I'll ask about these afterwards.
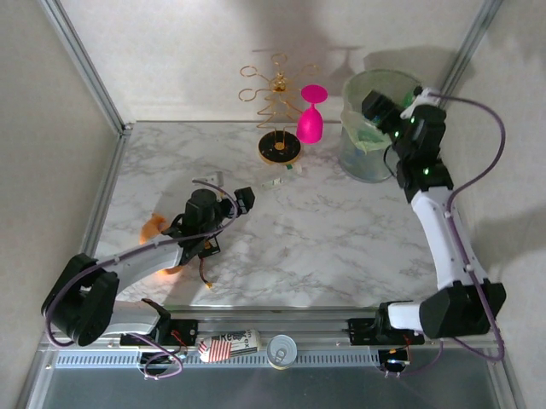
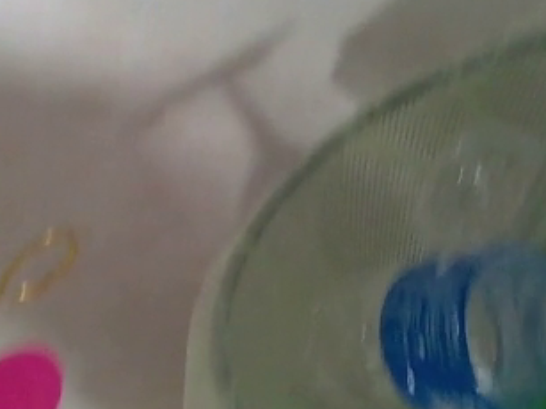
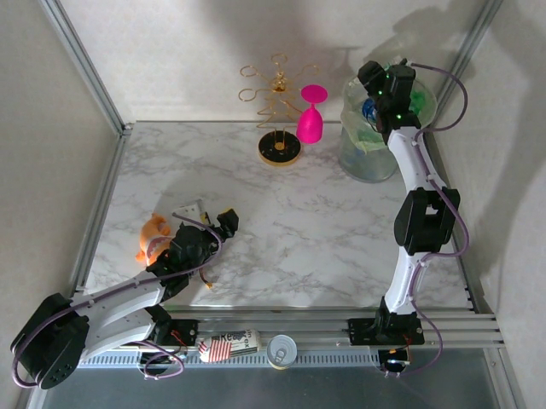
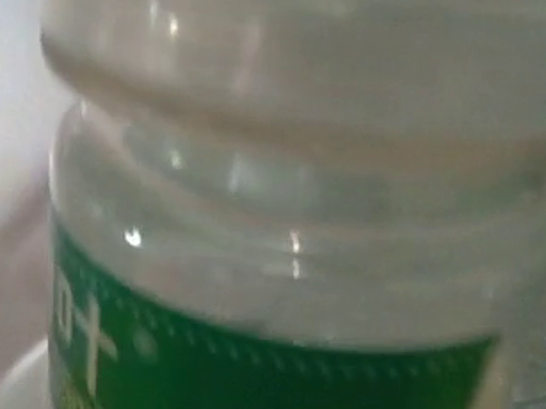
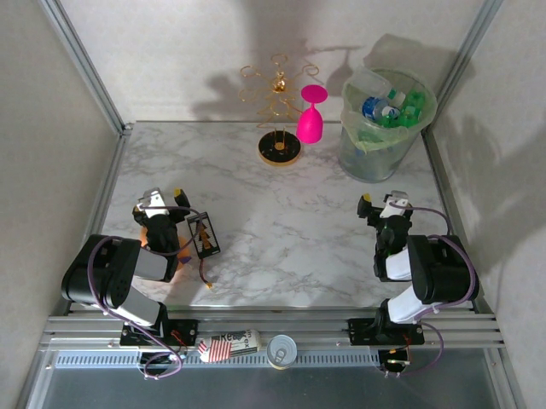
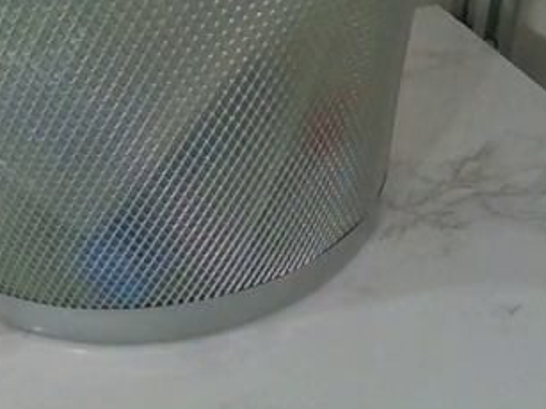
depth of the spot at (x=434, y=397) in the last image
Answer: 0.232 metres
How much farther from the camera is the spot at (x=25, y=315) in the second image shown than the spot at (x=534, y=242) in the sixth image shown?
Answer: 0.213 metres
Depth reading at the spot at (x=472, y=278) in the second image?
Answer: 0.256 metres
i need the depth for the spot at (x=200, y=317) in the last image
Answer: 0.243 metres
